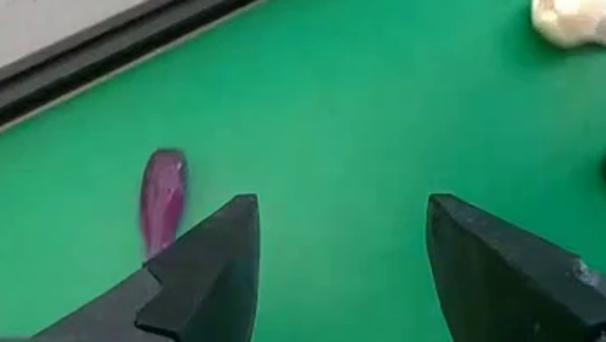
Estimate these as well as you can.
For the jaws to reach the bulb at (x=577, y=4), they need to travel 15.3 cm to the right, 1.4 cm up and 23.3 cm forward.
